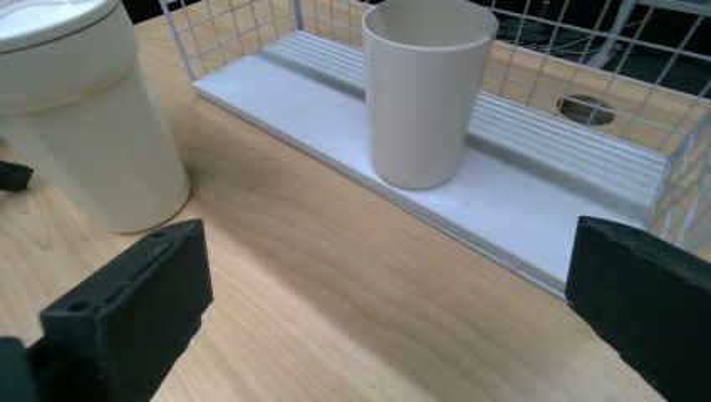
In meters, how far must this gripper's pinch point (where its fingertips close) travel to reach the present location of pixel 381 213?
0.15

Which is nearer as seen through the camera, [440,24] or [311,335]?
[311,335]

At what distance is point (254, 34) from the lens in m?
0.47

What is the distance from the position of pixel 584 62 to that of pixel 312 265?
188.6 cm

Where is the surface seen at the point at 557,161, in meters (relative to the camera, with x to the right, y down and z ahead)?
(0.152, -0.029, 0.273)

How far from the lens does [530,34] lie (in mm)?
1745

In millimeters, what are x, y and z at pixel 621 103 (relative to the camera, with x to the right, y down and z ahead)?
(253, -93, 344)

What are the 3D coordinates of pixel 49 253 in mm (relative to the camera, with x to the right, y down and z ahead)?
(-205, 36, 242)

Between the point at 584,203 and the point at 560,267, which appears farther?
the point at 584,203

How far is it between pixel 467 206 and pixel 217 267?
0.555ft

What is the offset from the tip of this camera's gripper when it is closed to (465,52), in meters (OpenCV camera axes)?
(0.045, -0.079, 0.066)

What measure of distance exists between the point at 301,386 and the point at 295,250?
8.4 centimetres

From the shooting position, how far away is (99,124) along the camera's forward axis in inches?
7.46

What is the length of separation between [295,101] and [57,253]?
21.3 cm

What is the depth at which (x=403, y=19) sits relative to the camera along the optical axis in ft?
0.74

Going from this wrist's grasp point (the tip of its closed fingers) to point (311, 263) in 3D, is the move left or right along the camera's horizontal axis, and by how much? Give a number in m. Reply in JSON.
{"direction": "left", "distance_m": 0.037}

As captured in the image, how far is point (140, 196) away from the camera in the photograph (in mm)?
234

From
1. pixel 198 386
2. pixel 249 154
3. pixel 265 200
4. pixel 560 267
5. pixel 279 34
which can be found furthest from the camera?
pixel 279 34

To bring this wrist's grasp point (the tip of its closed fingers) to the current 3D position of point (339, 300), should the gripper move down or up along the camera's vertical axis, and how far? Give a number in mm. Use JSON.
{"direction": "down", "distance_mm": 53}

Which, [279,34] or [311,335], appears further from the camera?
[279,34]

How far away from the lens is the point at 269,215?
26.3cm

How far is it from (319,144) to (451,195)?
0.364 ft

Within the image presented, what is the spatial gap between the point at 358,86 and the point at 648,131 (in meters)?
0.26

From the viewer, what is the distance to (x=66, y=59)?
6.27 inches

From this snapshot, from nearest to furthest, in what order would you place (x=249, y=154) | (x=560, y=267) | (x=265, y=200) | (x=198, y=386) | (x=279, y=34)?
(x=198, y=386), (x=560, y=267), (x=265, y=200), (x=249, y=154), (x=279, y=34)

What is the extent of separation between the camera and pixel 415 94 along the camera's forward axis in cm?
19.6

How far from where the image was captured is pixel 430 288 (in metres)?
0.22
